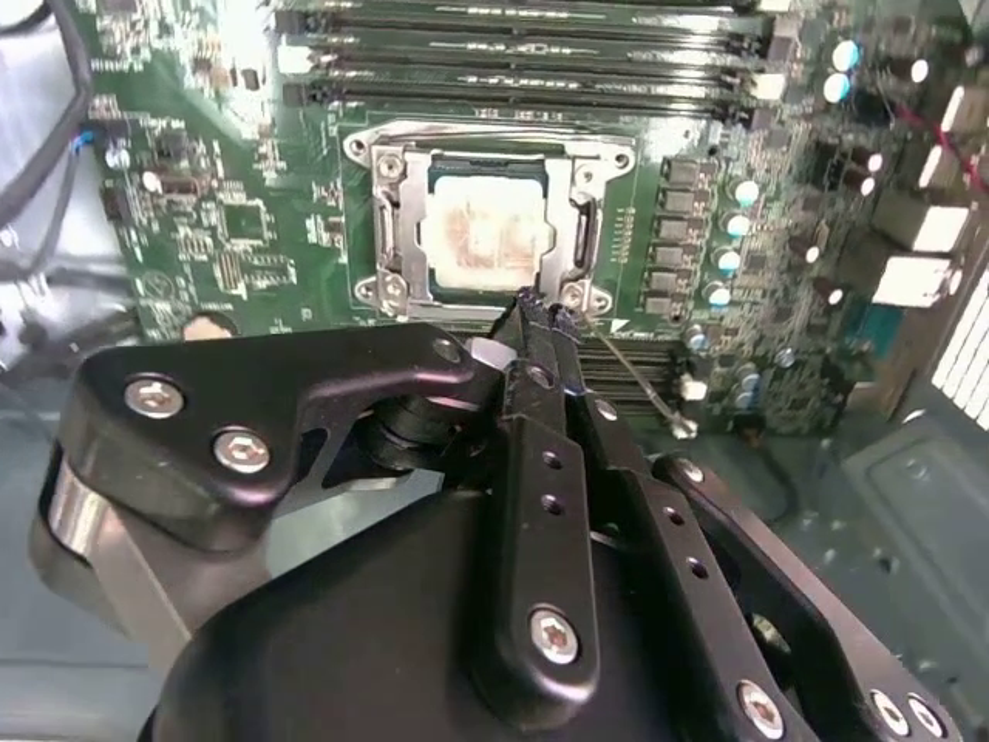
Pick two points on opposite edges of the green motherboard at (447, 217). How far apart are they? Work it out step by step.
Real size ~ 28.4 cm
Edges: (108, 217), (872, 217)
Size in pixels = 872 - 108 = 764 px
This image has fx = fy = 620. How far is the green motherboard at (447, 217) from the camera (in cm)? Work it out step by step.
Depth = focal length * real size / size in pixels = 620 * 28.4 / 764 = 23.0 cm
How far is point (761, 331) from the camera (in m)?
0.253
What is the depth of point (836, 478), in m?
0.230
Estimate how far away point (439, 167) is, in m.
0.215
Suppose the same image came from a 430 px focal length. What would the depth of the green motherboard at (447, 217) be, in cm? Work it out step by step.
Depth = focal length * real size / size in pixels = 430 * 28.4 / 764 = 16.0 cm
